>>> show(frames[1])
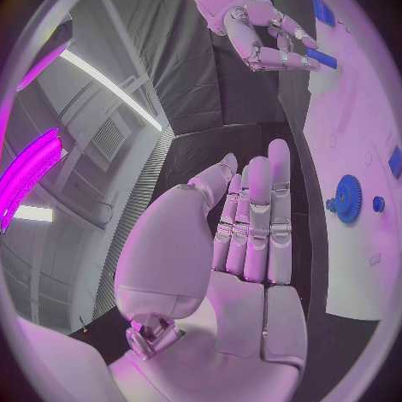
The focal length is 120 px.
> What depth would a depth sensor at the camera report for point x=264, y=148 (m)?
I'd estimate 1.003 m.
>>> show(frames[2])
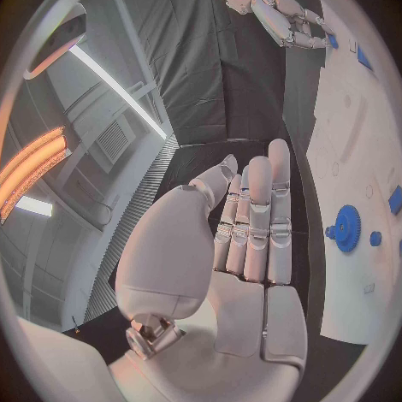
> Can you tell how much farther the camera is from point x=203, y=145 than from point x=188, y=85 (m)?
0.474 m farther.
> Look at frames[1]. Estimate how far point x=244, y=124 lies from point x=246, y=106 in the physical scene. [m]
It comes to 0.189 m.
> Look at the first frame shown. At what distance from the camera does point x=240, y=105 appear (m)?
Point x=240, y=105 sits about 1.089 m away.
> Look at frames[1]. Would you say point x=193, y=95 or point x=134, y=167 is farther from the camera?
That's point x=134, y=167.
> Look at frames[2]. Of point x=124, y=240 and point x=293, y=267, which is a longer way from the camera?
Point x=124, y=240, it's more distant.
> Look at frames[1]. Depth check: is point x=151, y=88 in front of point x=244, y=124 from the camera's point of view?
no
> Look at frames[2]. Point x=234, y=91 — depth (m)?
0.962 m from the camera.
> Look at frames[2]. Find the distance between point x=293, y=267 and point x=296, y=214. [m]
They're about 0.356 m apart.
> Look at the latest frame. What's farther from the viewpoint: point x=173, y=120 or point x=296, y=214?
That would be point x=173, y=120.
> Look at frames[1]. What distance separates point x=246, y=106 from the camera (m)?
Roughly 1.085 m.
